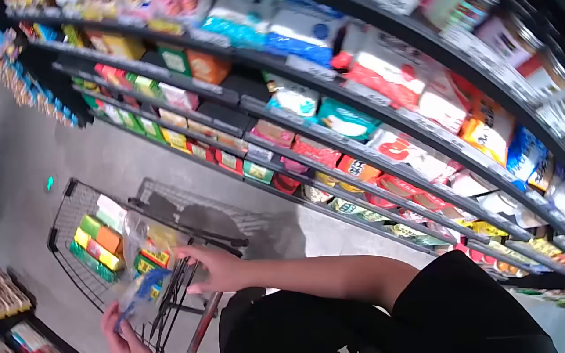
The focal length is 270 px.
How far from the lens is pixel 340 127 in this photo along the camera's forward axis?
2.190 feet

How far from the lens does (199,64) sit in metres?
0.638

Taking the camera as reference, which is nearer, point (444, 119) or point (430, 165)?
point (444, 119)

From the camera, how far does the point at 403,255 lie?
5.328ft

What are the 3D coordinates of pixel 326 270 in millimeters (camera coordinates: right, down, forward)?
(72, 157, 427)

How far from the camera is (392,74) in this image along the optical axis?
1.407 ft

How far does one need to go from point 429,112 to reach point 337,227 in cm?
110.3

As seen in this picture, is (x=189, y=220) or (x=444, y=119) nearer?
(x=444, y=119)

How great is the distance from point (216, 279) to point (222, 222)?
1.071 m

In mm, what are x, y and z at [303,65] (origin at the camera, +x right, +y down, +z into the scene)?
(39, -212, 486)

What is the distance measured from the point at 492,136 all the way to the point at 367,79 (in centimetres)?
30.2

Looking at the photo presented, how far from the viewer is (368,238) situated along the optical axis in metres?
1.497

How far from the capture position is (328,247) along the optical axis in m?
1.489

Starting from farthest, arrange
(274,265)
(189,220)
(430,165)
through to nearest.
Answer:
(189,220)
(430,165)
(274,265)

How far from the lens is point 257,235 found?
1440mm

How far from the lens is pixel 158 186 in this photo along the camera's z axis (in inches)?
59.06

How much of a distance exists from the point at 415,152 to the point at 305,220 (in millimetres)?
946

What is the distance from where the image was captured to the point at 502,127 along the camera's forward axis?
1.442 feet

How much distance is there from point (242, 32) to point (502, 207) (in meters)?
0.939

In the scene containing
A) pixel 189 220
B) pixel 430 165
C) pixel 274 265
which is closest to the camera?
pixel 274 265

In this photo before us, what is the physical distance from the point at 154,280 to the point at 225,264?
134mm

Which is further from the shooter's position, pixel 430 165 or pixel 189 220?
pixel 189 220

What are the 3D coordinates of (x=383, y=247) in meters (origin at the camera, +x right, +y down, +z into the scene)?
(0.625, 0.439, 1.546)
